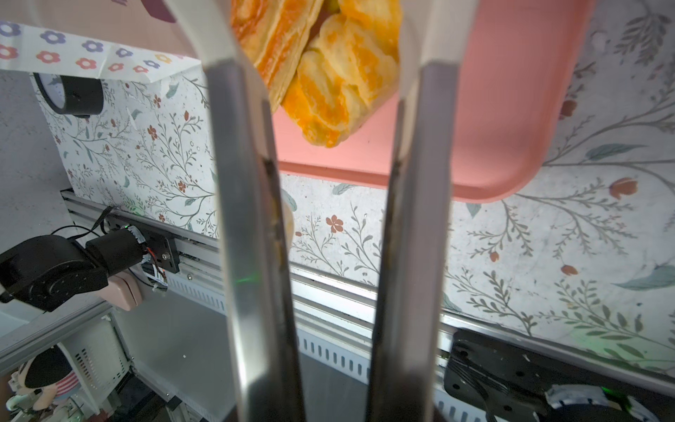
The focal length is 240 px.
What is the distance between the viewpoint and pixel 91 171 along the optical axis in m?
0.442

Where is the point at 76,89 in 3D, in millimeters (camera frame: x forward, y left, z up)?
(319, 351, 147)

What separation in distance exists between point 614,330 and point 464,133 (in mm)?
162

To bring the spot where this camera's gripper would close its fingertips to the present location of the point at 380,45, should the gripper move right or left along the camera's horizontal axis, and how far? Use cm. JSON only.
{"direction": "right", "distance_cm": 2.7}

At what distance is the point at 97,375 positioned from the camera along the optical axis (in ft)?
2.134

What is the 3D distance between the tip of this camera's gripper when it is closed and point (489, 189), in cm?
14.1

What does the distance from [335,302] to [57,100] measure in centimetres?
47.5

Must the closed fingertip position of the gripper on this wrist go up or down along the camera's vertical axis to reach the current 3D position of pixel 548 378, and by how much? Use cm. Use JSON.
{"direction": "down", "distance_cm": 7.2}

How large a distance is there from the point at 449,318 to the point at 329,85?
20.6 cm

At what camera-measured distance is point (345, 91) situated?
0.149 meters

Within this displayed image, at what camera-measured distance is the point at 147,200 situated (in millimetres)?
384

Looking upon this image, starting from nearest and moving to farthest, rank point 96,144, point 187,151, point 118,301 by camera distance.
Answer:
point 187,151 → point 96,144 → point 118,301

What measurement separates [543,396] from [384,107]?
0.240 m

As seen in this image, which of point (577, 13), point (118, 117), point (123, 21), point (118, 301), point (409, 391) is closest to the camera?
point (409, 391)

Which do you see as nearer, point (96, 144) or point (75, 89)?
point (75, 89)

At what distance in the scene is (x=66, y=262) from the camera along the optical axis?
0.313 metres

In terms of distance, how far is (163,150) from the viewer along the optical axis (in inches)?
12.75

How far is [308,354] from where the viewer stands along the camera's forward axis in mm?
315

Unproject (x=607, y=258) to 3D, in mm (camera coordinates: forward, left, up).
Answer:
(151, -175, -32)

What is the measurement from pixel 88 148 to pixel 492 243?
0.622m

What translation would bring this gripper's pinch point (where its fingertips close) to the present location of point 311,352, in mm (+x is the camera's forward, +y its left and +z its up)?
(216, 31, -131)

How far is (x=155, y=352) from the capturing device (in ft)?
1.941

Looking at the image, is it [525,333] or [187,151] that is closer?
[525,333]

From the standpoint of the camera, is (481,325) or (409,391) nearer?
(409,391)

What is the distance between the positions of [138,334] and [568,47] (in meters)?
0.891

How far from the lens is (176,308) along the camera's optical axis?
17.92 inches

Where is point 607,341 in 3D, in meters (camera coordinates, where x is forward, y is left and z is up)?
(0.164, -0.190, -0.089)
